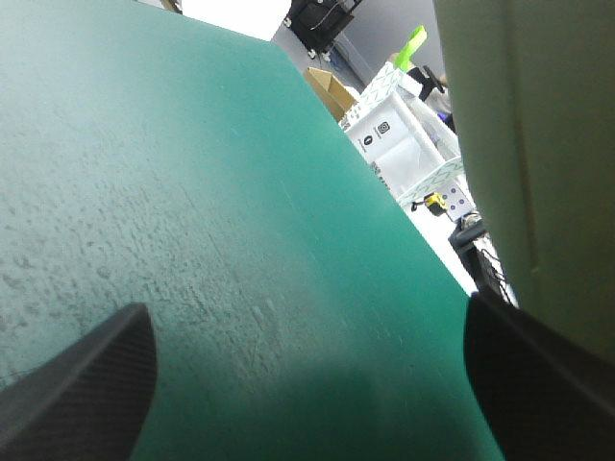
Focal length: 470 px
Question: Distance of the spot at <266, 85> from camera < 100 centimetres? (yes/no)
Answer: yes

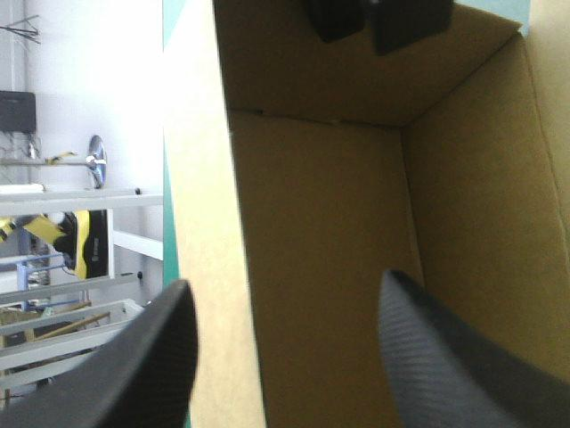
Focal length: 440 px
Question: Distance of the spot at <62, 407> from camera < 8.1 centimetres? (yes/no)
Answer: yes

